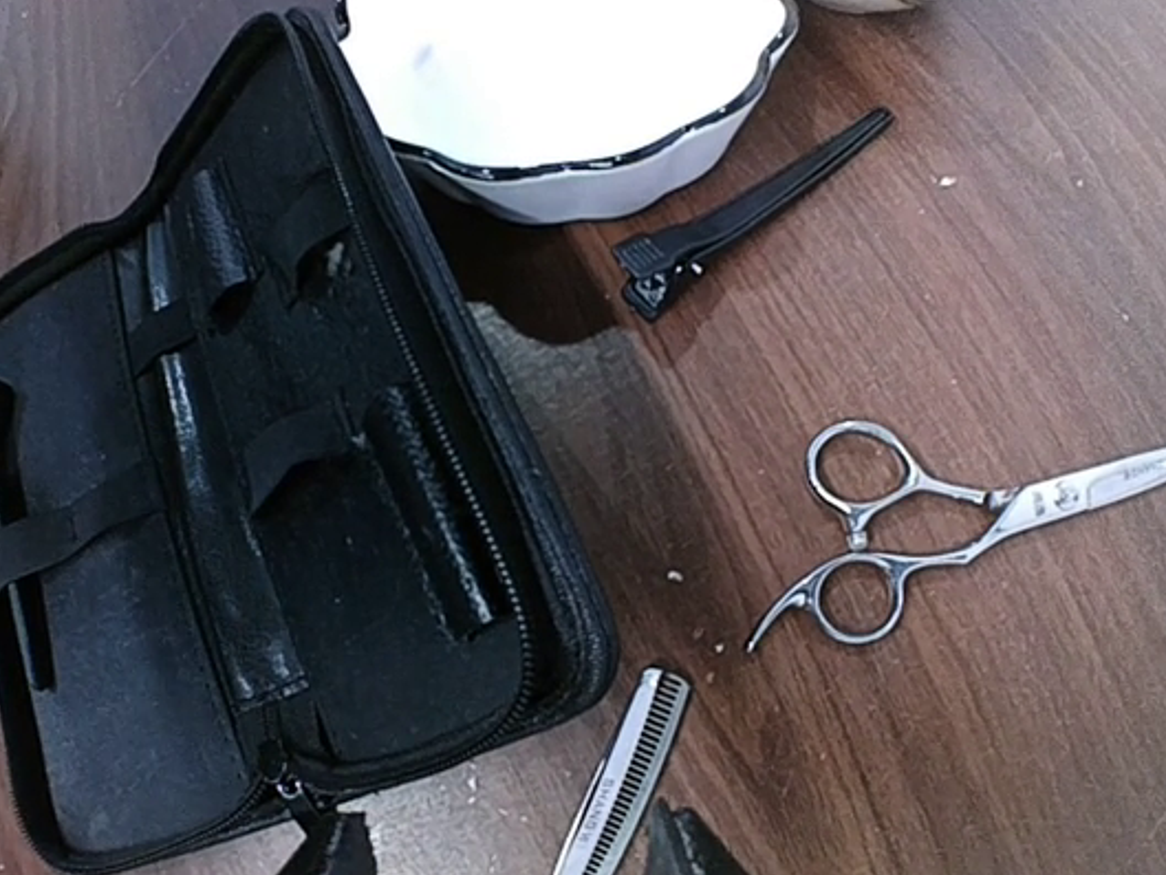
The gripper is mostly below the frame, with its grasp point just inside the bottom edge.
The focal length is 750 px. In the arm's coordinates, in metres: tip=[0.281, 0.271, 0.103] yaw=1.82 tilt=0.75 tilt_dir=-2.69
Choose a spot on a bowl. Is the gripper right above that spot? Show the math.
Bowl: pixel (492, 34)
Going straight down, the gripper lands at: (575, 772)
Error right in the image ≈ -0.012 m
Error up in the image ≈ 0.221 m
Image right, in the arm's axes = (cos(yaw), sin(yaw)) = (cos(1.82), sin(1.82)) = (-0.247, 0.969)
Image up, in the arm's axes = (-sin(yaw), cos(yaw)) = (-0.969, -0.247)
Move = error right * image right + error up * image up = -0.012 * (-0.247, 0.969) + 0.221 * (-0.969, -0.247) = (-0.211, -0.066) m
Target = tip + move = (0.281, 0.271) + (-0.211, -0.066) = (0.070, 0.205) m
Length of the move = sqrt((-0.211)^2 + (-0.066)^2) = 0.221 m
Lined up (within 0.02 m)? 0.221 >= 0.02, so no
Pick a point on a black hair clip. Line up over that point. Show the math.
Black hair clip: pixel (664, 263)
Going straight down, the gripper lands at: (575, 772)
Error right in the image ≈ 0.032 m
Error up in the image ≈ 0.125 m
Image right, in the arm's axes = (cos(yaw), sin(yaw)) = (cos(1.82), sin(1.82)) = (-0.247, 0.969)
Image up, in the arm's axes = (-sin(yaw), cos(yaw)) = (-0.969, -0.247)
Move = error right * image right + error up * image up = 0.032 * (-0.247, 0.969) + 0.125 * (-0.969, -0.247) = (-0.129, 0.000) m
Target = tip + move = (0.281, 0.271) + (-0.129, 0.000) = (0.152, 0.271) m
Length of the move = sqrt((-0.129)^2 + 0.000^2) = 0.129 m
Lined up before moving (within 0.02 m)? 0.129 >= 0.02, so no
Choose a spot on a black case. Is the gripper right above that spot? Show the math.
Black case: pixel (287, 582)
Going straight down, the gripper lands at: (575, 772)
Error right in the image ≈ -0.072 m
Error up in the image ≈ 0.049 m
Image right, in the arm's axes = (cos(yaw), sin(yaw)) = (cos(1.82), sin(1.82)) = (-0.247, 0.969)
Image up, in the arm's axes = (-sin(yaw), cos(yaw)) = (-0.969, -0.247)
Move = error right * image right + error up * image up = -0.072 * (-0.247, 0.969) + 0.049 * (-0.969, -0.247) = (-0.030, -0.082) m
Target = tip + move = (0.281, 0.271) + (-0.030, -0.082) = (0.251, 0.189) m
Length of the move = sqrt((-0.030)^2 + (-0.082)^2) = 0.087 m
Lined up (within 0.02 m)? 0.087 >= 0.02, so no
